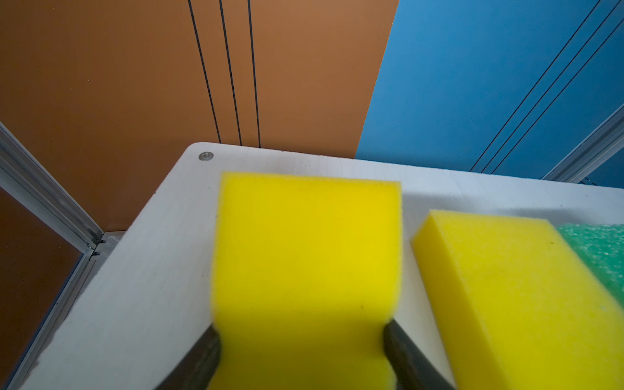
Prompt: Let me know the depth of point x=163, y=332. A rough figure will do. Reply in plain English.
Response: The depth is 4 inches.

Prompt: Please compare point x=164, y=255 and point x=483, y=304 and say which is nearer to the camera. Reply in plain English.
Response: Point x=483, y=304 is closer.

Prompt: does the camera sit more than 7 inches from point x=389, y=335
Return a boolean.
Response: false

Prompt: Next, the distance between point x=483, y=304 and point x=202, y=291. A rough figure will do. Reply in plain English.
Response: ~5 inches

Prompt: What's the distance from my viewpoint to point x=108, y=276? A rough figure will do. Reply in plain English.
Response: Estimated at 5 inches.

Prompt: What is the distance between the camera and point x=304, y=141? A rough figure will do. Reply in plain English.
Response: That's 17 inches.

Prompt: Depth reading at point x=202, y=291? A rough figure will do. Reply in plain English.
Response: Maybe 5 inches.

